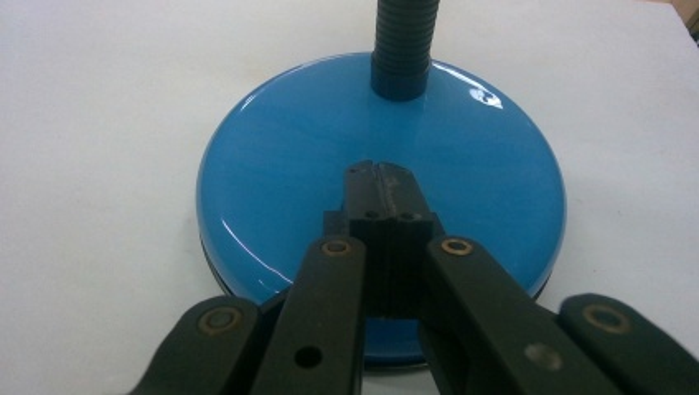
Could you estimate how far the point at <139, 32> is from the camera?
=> Its depth is about 0.212 m.
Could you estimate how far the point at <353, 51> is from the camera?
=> Its depth is about 0.202 m.
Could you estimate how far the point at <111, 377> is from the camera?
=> Its depth is about 0.106 m.
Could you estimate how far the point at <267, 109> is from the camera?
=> Its depth is about 0.143 m.
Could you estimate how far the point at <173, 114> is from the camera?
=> Its depth is about 0.172 m.
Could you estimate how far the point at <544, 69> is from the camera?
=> Its depth is about 0.195 m.
